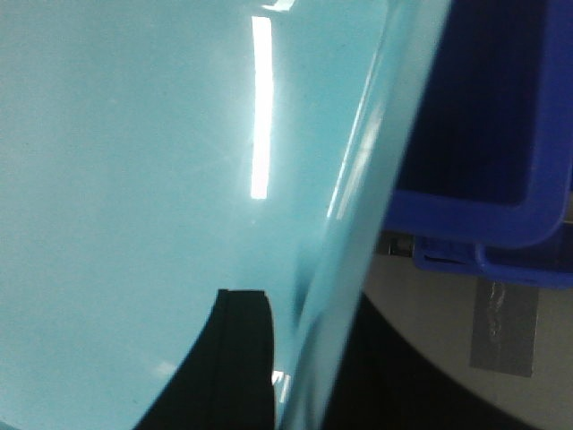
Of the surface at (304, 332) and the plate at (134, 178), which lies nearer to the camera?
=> surface at (304, 332)
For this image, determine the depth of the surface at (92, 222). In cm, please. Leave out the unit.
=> 18.4
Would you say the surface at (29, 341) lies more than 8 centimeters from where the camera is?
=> Yep.
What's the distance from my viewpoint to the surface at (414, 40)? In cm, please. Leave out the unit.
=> 14.6
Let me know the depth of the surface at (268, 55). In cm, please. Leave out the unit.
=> 17.4
